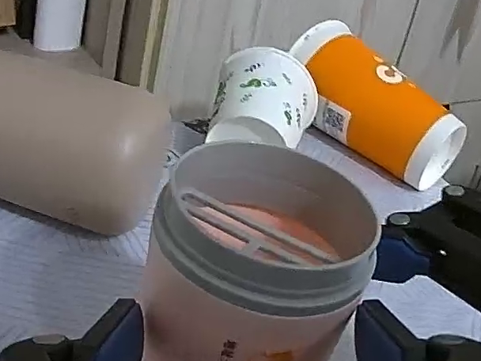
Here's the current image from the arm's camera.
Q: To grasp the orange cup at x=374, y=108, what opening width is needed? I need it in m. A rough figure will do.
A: Somewhere near 0.07 m.
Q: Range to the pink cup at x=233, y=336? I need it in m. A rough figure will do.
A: I'd say 0.14 m.
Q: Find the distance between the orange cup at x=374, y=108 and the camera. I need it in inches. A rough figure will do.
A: Roughly 17 in.
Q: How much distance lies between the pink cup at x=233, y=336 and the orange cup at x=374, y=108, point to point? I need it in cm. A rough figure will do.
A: That's roughly 31 cm.
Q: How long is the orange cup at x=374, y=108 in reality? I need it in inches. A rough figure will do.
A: Somewhere around 6 in.
